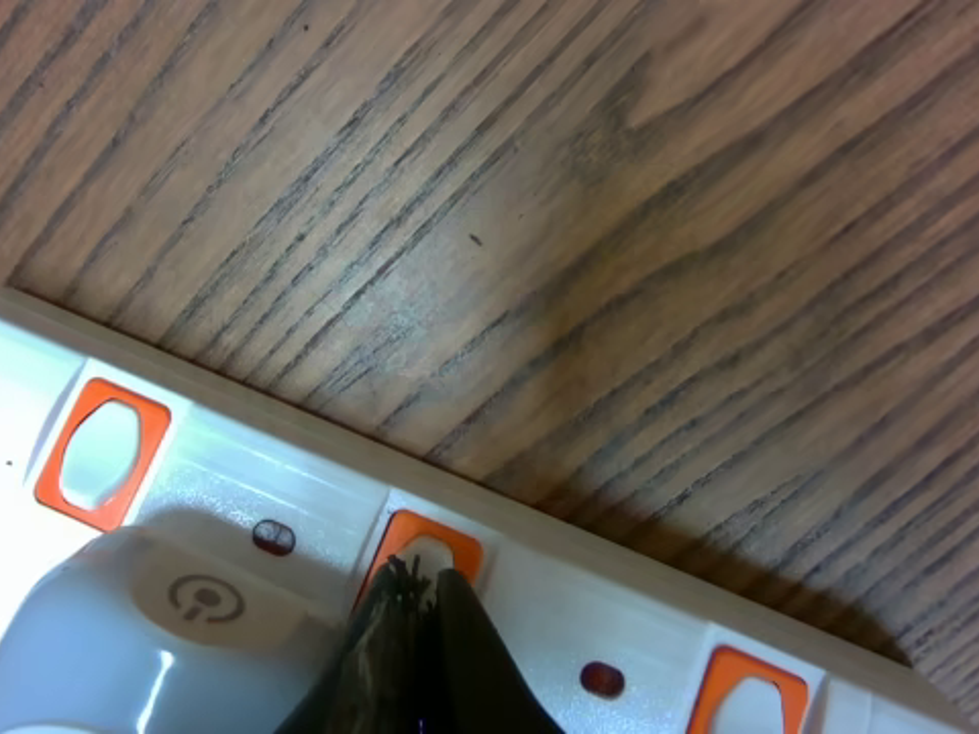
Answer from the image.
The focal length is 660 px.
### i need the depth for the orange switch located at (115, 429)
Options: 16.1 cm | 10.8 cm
10.8 cm

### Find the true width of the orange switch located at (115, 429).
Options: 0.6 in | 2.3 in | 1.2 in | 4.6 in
0.6 in

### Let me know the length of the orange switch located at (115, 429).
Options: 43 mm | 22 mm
22 mm

